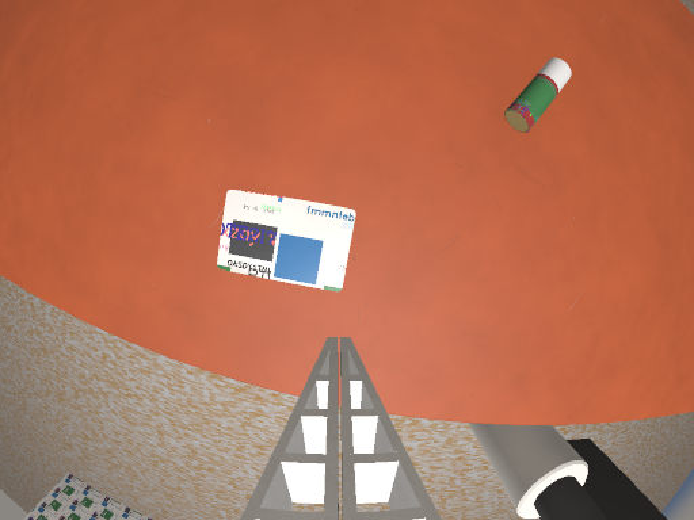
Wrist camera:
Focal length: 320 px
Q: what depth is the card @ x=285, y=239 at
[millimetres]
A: Roughly 201 mm.
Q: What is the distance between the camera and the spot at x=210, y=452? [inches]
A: Roughly 50.6 in.
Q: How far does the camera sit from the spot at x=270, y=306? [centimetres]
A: Roughly 20.8 cm.
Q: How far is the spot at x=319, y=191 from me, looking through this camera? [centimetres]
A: Roughly 19.8 cm.
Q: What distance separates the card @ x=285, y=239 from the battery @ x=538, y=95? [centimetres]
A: Roughly 19.7 cm.
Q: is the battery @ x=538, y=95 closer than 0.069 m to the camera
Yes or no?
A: No.
